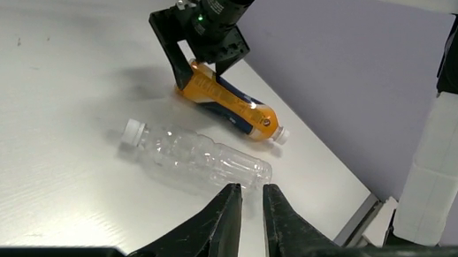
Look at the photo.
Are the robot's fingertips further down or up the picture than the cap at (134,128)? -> down
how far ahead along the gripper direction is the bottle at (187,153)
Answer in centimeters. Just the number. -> 24
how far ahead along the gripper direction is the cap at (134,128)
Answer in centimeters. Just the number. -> 22
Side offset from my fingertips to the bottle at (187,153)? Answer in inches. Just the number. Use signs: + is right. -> -4
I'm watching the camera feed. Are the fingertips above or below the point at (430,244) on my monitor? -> above
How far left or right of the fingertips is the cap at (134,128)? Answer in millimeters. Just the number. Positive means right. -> -157
